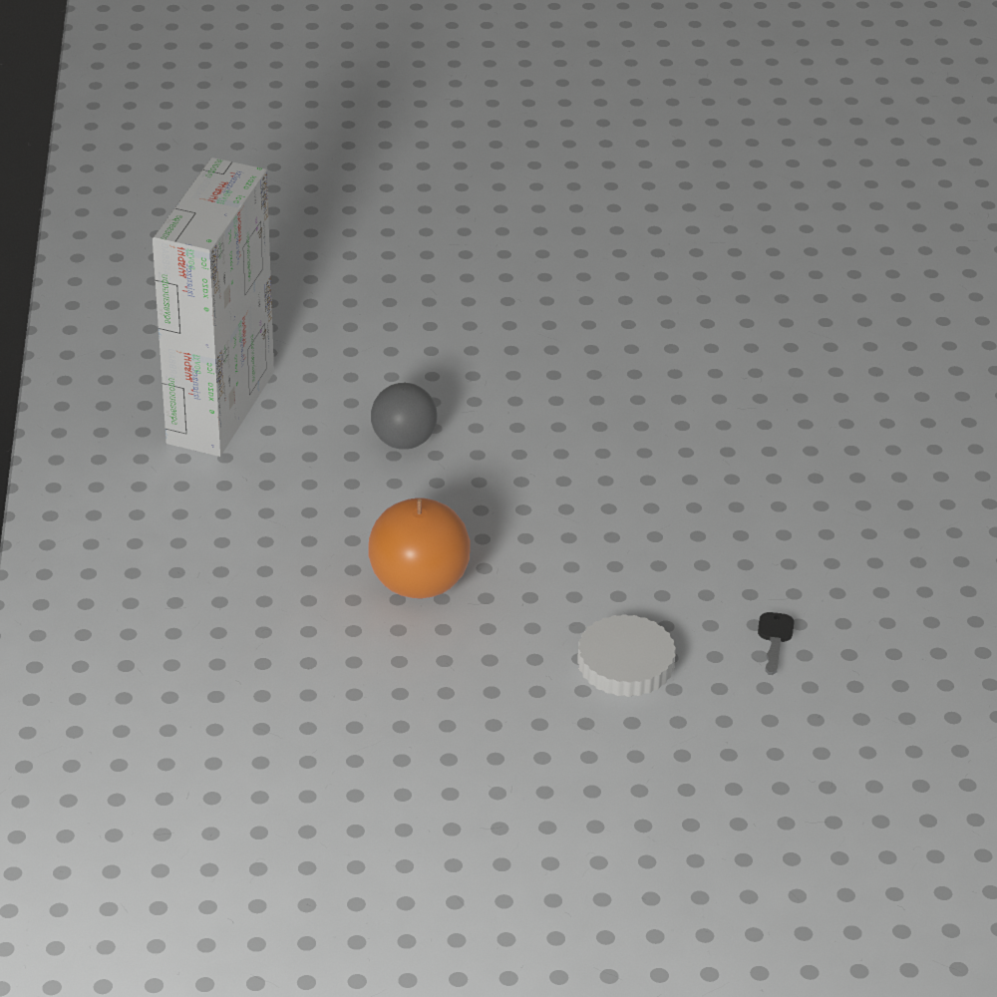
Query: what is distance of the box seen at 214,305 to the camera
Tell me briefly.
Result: About 6.0 ft.
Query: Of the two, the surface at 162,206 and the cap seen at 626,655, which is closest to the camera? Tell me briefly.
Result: The closer one is the cap seen at 626,655.
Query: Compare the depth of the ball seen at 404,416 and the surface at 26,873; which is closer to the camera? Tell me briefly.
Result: The nearer one is the surface at 26,873.
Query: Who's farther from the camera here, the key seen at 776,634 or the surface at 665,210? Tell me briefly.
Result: The surface at 665,210 is the farther one.
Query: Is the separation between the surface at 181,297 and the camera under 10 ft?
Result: Yes.
